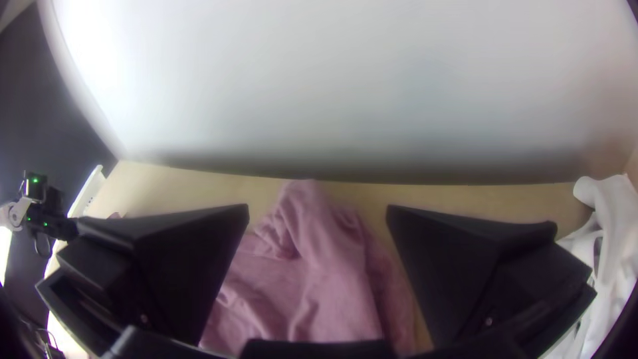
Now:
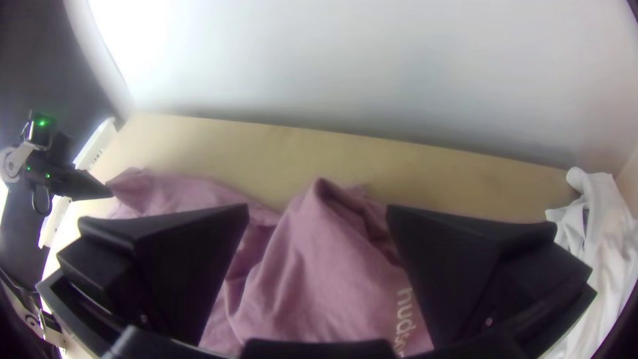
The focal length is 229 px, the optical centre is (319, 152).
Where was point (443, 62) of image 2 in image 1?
[404, 77]
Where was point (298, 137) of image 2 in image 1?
[247, 187]
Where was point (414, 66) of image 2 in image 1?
[370, 87]
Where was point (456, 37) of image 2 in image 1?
[414, 43]
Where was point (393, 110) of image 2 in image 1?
[358, 140]
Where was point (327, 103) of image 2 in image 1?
[287, 140]
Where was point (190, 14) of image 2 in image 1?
[147, 62]
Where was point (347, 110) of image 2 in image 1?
[309, 145]
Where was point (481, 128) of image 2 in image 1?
[465, 145]
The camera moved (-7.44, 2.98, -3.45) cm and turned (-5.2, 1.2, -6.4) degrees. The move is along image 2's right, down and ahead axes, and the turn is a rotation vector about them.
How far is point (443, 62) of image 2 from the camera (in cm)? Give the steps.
In image 1: (404, 77)
Lens distortion: too large to triangulate
Depth: about 28.6 cm
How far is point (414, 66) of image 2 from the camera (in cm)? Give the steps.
In image 1: (370, 87)
Lens distortion: too large to triangulate
Depth: about 31.1 cm
